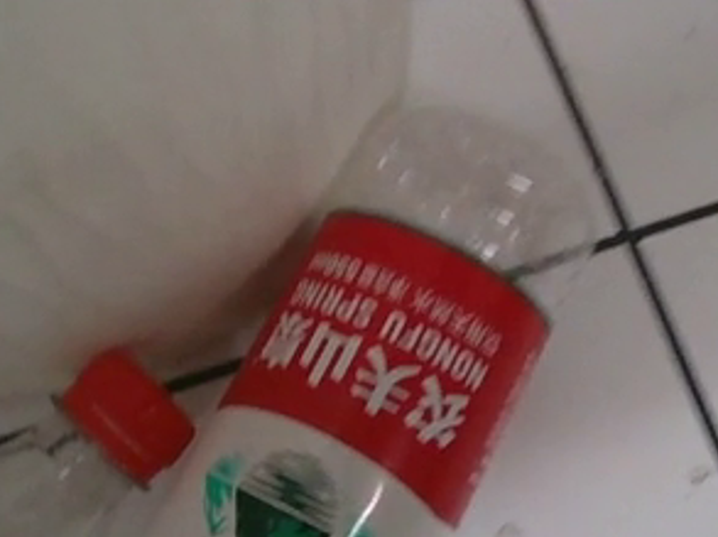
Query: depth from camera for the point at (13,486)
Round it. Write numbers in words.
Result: Twenty-seven centimetres.
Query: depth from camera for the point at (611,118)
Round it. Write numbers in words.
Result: Twenty-nine centimetres.
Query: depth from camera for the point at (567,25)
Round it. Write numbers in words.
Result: Thirty centimetres.
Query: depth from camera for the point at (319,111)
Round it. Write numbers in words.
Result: Twenty-one centimetres.
